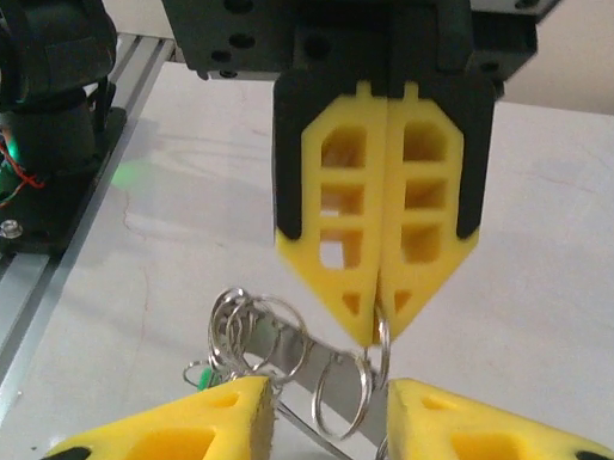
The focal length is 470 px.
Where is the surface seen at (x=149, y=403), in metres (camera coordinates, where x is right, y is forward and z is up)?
(-0.086, 0.258, -0.095)

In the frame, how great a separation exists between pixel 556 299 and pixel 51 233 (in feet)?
1.241

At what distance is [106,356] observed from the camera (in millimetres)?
276

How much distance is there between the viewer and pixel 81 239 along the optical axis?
345 millimetres

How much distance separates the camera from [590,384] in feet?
0.999

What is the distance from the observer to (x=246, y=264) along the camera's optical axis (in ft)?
1.136

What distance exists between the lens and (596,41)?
2.179ft

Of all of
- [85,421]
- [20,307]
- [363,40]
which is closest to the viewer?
[363,40]

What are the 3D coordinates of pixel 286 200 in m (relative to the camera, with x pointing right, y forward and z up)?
(-0.005, 0.109, 0.007)

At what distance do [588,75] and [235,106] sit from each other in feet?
1.796

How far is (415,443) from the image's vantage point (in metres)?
0.072

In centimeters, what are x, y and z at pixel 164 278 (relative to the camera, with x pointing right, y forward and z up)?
(-9.8, 32.5, -3.4)

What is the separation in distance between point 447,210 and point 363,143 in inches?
1.04

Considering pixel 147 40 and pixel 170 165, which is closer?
pixel 170 165

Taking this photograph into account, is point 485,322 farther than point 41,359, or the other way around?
point 485,322

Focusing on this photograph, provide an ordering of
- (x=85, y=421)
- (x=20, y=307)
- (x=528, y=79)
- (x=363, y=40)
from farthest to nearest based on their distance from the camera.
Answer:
(x=528, y=79)
(x=20, y=307)
(x=85, y=421)
(x=363, y=40)

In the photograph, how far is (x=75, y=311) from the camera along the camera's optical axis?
0.297m

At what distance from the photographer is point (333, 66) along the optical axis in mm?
105

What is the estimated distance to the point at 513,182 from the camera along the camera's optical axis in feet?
1.590

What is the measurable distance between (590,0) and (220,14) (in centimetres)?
71.2

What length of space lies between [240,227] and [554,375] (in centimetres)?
25.0

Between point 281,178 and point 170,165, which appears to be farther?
point 170,165

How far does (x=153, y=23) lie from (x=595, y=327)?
2.008 ft
